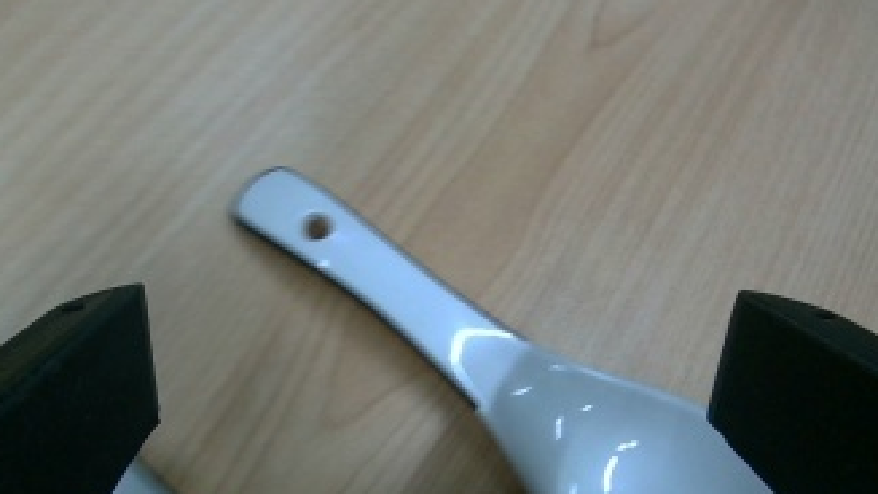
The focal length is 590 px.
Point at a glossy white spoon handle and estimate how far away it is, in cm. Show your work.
Location: (288, 210)
Opposite edges: (362, 299), (400, 250)
Apparent size = √((400 − 362)² + (299 − 250)²) = 62 px
Physical size ≈ 1.3 cm
Depth = focal length × physical size ÷ apparent size = 590 × 1.3 ÷ 62 = 12.4 cm
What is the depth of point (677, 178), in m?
0.16
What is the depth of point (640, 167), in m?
0.15
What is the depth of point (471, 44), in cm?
15.6
